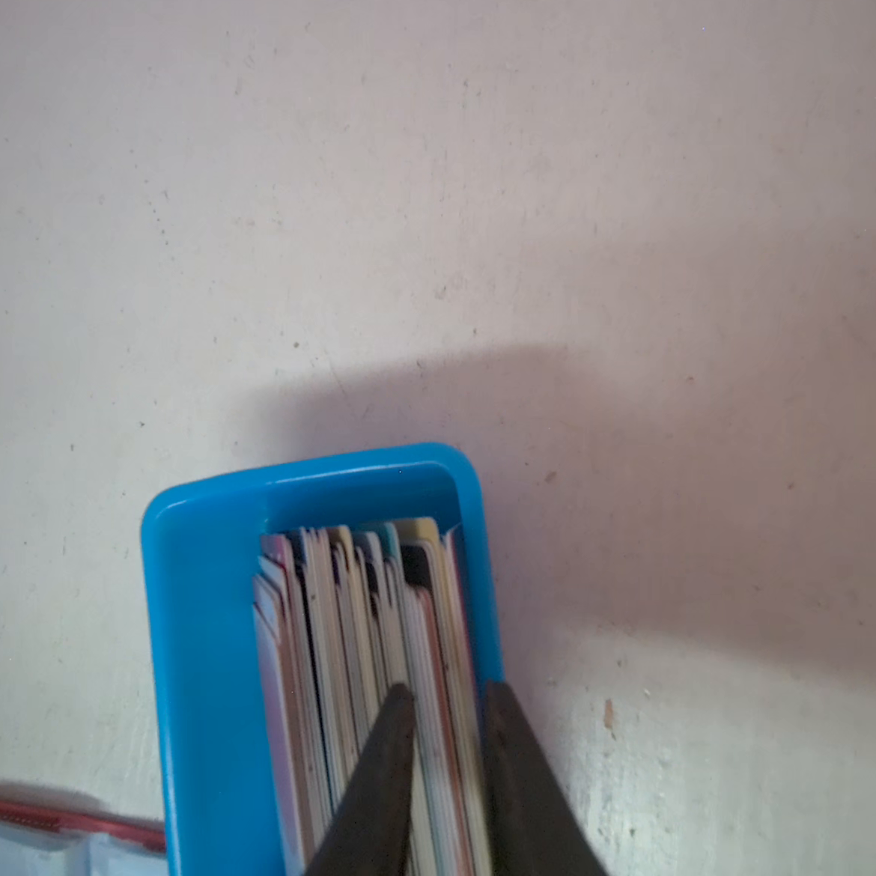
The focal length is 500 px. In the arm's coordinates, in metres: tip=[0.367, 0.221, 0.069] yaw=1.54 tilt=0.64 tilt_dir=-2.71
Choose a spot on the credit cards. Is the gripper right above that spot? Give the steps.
Credit cards: pixel (343, 614)
Going straight down, the gripper lands at: (446, 696)
Error right in the picture ≈ -0.024 m
Error up in the picture ≈ 0.013 m
Picture right, in the arm's axes = (cos(yaw), sin(yaw)) = (cos(1.54), sin(1.54)) = (0.031, 1.000)
Picture up, in the arm's axes = (-sin(yaw), cos(yaw)) = (-1.000, 0.031)
Move = error right × picture right + error up × picture up = -0.024 × (0.031, 1.000) + 0.013 × (-1.000, 0.031) = (-0.014, -0.024) m
New position = tip + move = (0.367, 0.221) + (-0.014, -0.024) = (0.353, 0.197) m
Distance to move = √((-0.014)² + (-0.024)²) = 0.028 m
Lined up (within 0.02 m)? 0.028 ≥ 0.02, so no
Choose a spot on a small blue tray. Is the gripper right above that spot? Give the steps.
Small blue tray: pixel (204, 638)
Going straight down, the gripper lands at: (446, 696)
Error right in the picture ≈ -0.073 m
Error up in the picture ≈ 0.001 m
Picture right, in the arm's axes = (cos(yaw), sin(yaw)) = (cos(1.54), sin(1.54)) = (0.031, 1.000)
Picture up, in the arm's axes = (-sin(yaw), cos(yaw)) = (-1.000, 0.031)
Move = error right × picture right + error up × picture up = -0.073 × (0.031, 1.000) + 0.001 × (-1.000, 0.031) = (-0.003, -0.073) m
New position = tip + move = (0.367, 0.221) + (-0.003, -0.073) = (0.364, 0.148) m
Distance to move = √((-0.003)² + (-0.073)²) = 0.073 m
Lined up (within 0.02 m)? 0.073 ≥ 0.02, so no
